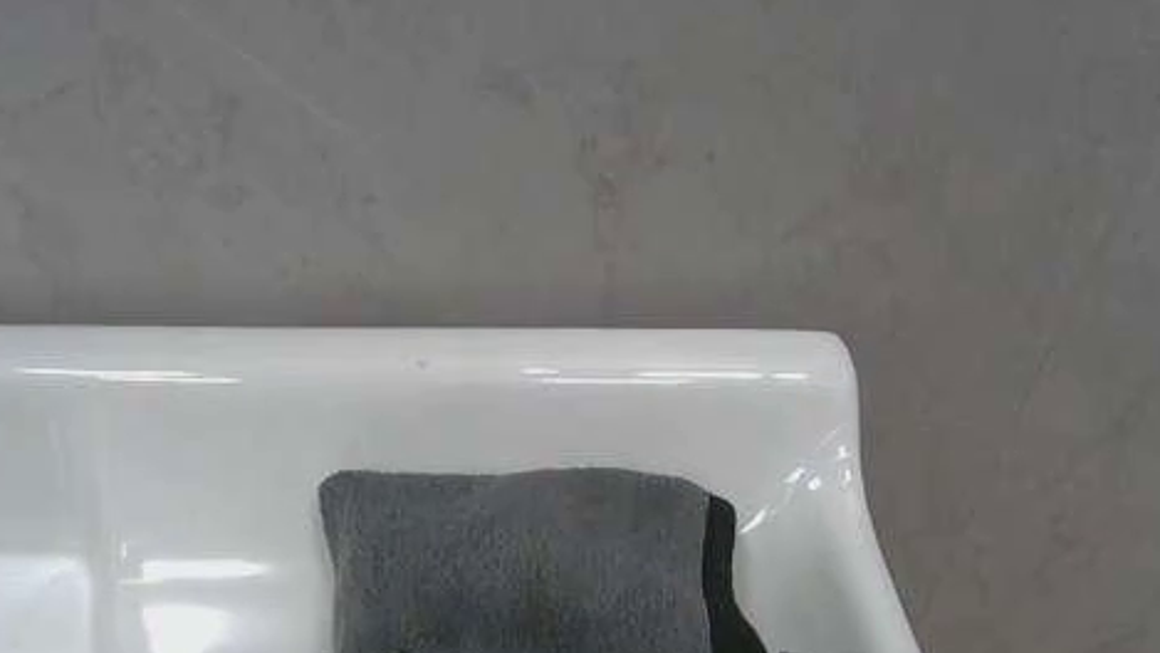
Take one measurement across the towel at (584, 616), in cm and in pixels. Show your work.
Physical span ~ 9.6 cm
Edge pixels: (333, 620), (739, 615)
Span in pixels = sqrt((739 - 333)**2 + (620 - 615)**2) = 406 px
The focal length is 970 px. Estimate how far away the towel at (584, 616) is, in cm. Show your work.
Depth = focal length * physical span / span in pixels = 970 * 9.6 / 406 = 22.9 cm
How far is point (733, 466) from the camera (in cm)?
27.2
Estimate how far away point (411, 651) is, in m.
0.216
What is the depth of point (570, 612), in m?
0.220
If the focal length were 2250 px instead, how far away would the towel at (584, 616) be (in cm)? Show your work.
Depth = focal length * physical span / span in pixels = 2250 * 9.6 / 406 = 53.2 cm
